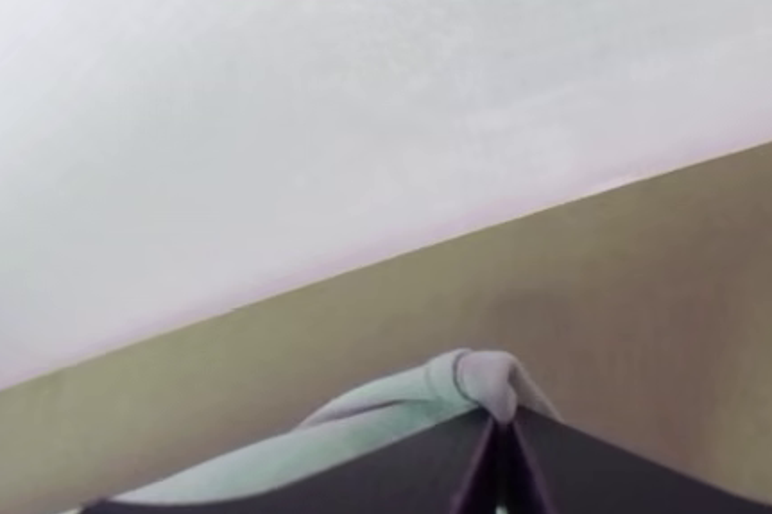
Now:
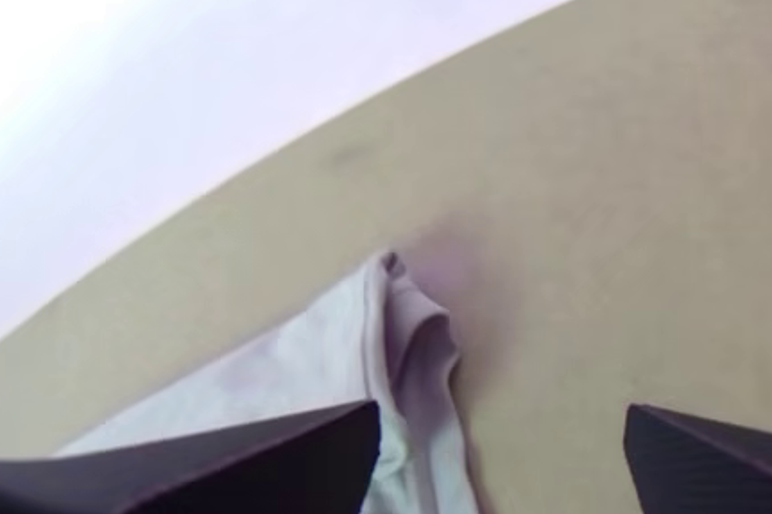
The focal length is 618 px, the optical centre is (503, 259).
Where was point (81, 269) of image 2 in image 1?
[89, 339]
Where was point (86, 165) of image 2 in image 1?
[100, 221]
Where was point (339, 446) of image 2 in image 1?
on the gripper
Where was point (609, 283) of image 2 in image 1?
out of view
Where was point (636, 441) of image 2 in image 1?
on the gripper
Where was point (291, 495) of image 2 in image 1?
on the gripper
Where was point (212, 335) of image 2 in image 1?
out of view
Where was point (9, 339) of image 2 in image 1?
out of view
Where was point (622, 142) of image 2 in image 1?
out of view
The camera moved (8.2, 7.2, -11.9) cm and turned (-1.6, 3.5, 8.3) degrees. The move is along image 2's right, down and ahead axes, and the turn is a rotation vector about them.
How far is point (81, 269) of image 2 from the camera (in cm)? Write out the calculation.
Same point in image 1: (89, 339)
Lens distortion: too large to triangulate
Depth ≈ 42.6 cm
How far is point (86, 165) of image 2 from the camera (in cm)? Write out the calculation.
Same point in image 1: (100, 221)
Lens distortion: too large to triangulate
Depth ≈ 36.4 cm
